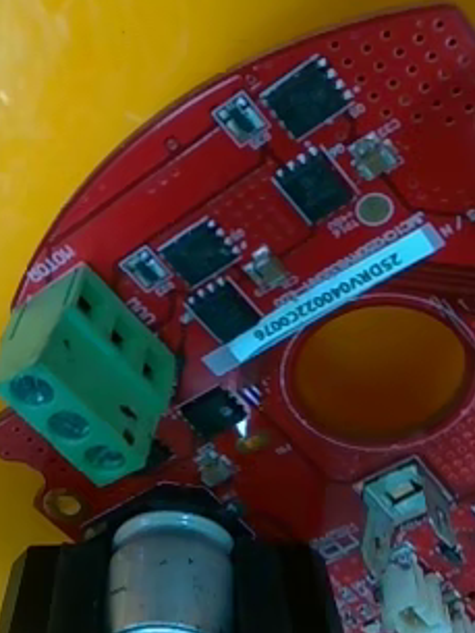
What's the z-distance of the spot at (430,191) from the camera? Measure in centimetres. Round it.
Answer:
9 cm
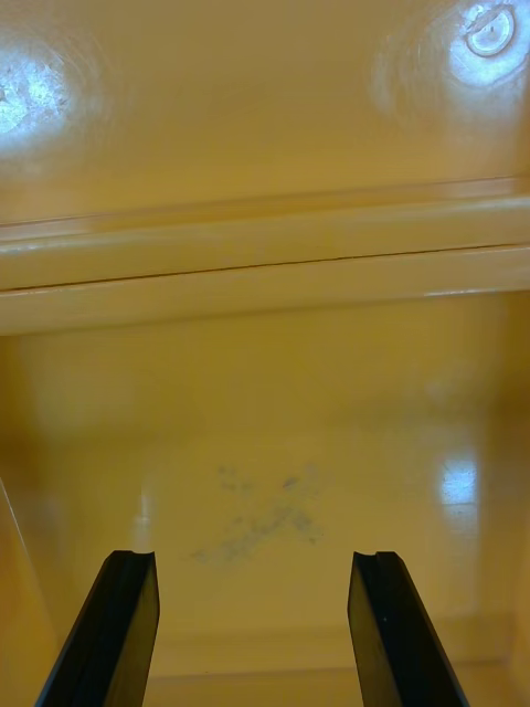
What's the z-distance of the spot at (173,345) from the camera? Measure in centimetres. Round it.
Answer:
22 cm
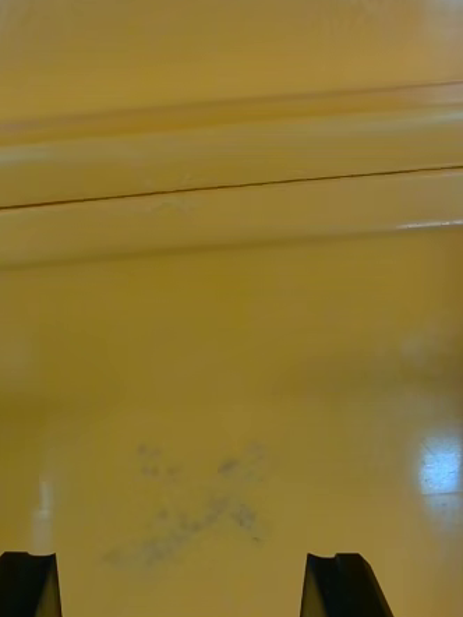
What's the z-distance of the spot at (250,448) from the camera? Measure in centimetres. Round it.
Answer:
24 cm
